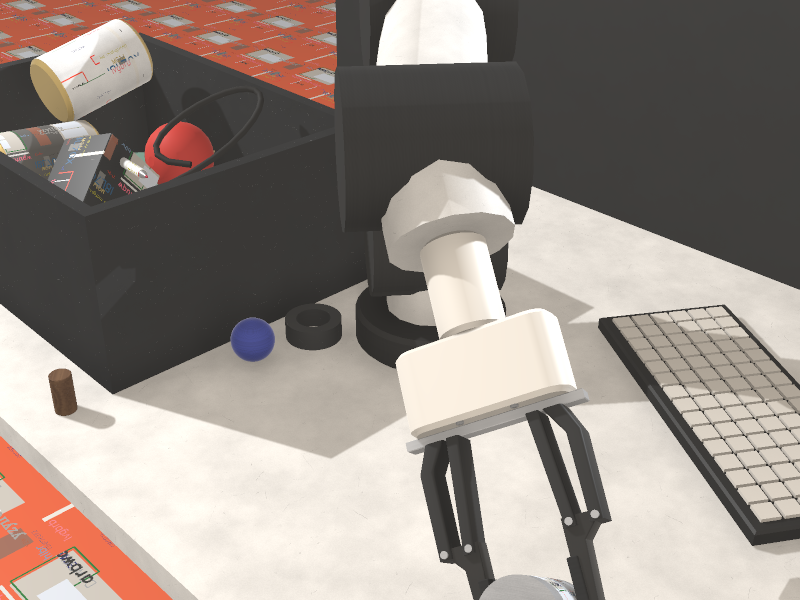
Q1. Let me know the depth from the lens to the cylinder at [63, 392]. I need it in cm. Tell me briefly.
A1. Roughly 87.8 cm.

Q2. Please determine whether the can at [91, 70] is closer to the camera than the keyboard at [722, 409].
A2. No

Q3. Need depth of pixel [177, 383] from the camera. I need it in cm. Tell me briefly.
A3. It's about 93.2 cm away.

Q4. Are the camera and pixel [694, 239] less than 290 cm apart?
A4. Yes

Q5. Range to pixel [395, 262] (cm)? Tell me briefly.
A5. It's roughly 67.6 cm from the lens.

